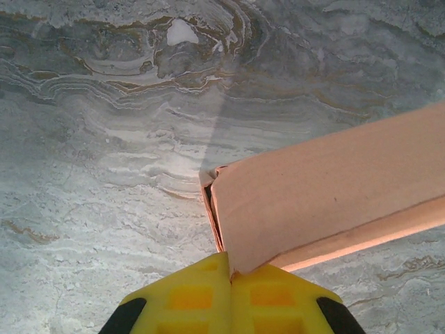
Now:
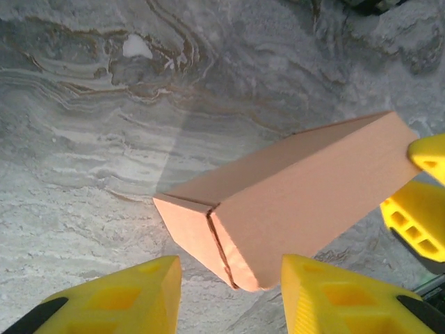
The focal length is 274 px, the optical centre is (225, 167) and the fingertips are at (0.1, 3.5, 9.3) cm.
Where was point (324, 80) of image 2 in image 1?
[422, 36]
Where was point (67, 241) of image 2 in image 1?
[125, 238]
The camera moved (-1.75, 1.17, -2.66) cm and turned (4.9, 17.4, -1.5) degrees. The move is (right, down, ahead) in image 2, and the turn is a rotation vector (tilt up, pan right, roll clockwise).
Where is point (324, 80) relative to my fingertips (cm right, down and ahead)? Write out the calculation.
Match in image 1: (422, 36)
Lens distortion: small, but the shift is too small to rely on once the turn is undone
Depth by eye ≈ 29.2 cm
Right of the camera = (x - centre x) × depth / focal length = (324 - 225) × 29.2 / 274 = 10.6 cm
Down from the camera = (y - centre y) × depth / focal length = (80 - 167) × 29.2 / 274 = -9.3 cm
Offset = (right, down, depth) - fingertips = (10.6, -9.3, 29.2) - (0.1, 3.5, 9.3) = (10.5, -12.8, 19.9) cm
Is that point where the fingertips would close? no
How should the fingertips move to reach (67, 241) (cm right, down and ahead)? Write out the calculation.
Match in image 1: (125, 238)
Lens distortion: small
Corrected for the turn = (125, 238) rotated by (-4.9, -17.4, 1.5) degrees = (7, 275)
Disparity in x = 7 - 67 = -60 px
Pixels from centre = 7 - 225 = -218 px
Depth = (focal length × move right - pixels from centre × move ahead) / disparity = (274 × (-1.75) - (-218) × (-2.66)) / (-60) = (-479.5 - 579.88) / (-60) = -1059.38 / (-60) = 17.7 cm
Right of the camera ≈ -10.4 cm
Down from the camera ≈ 4.9 cm
Offset = (right, down, depth) - fingertips = (-10.4, 4.9, 17.7) - (0.1, 3.5, 9.3) = (-10.5, 1.4, 8.4) cm
Is that point where the fingertips would close? no
